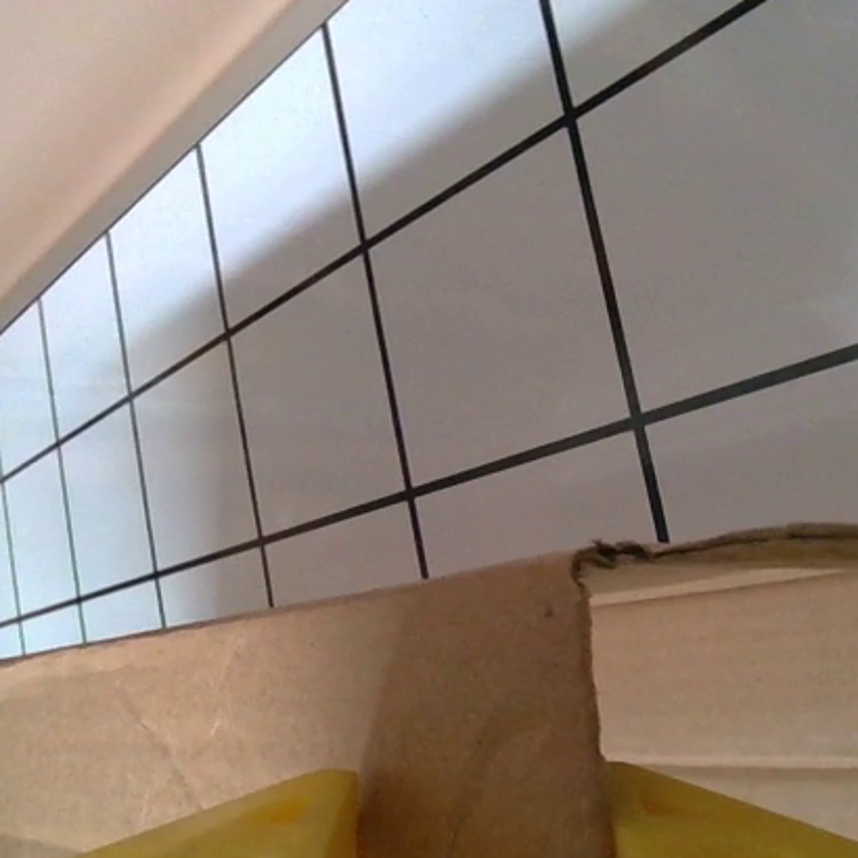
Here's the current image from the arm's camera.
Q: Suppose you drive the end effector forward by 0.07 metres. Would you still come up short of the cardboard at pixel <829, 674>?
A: Yes
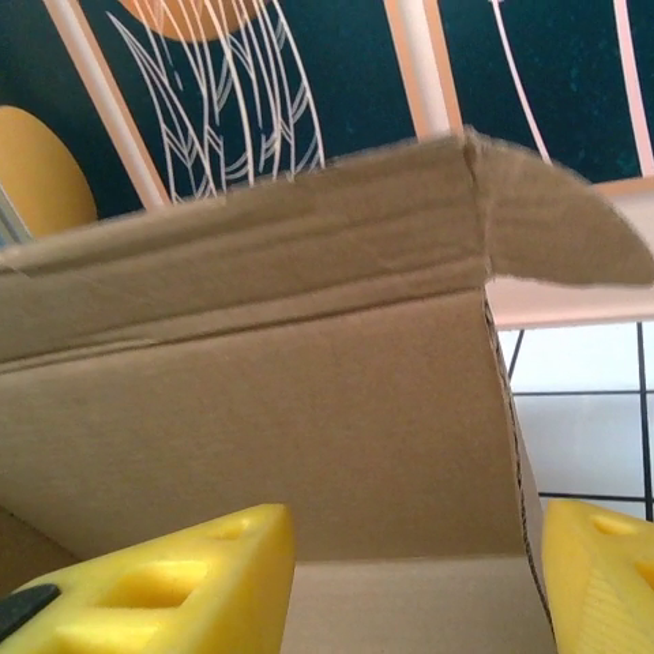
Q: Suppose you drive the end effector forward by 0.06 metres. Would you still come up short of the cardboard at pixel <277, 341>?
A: Yes
